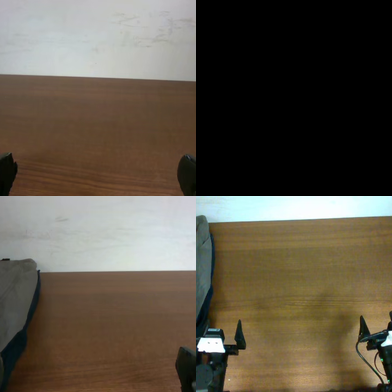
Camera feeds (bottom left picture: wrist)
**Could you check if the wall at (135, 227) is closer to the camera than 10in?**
no

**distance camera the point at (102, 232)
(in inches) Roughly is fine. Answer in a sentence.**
The distance from the camera to the point at (102, 232) is 23in.

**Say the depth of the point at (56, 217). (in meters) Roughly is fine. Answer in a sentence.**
The estimated depth of the point at (56, 217) from the camera is 0.54m.

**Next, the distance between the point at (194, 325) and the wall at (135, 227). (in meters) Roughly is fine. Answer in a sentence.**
The distance separating the point at (194, 325) and the wall at (135, 227) is roughly 0.35m.

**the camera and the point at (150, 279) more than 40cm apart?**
yes

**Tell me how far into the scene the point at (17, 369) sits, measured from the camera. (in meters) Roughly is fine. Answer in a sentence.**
The camera sees the point at (17, 369) at a depth of 0.28m.

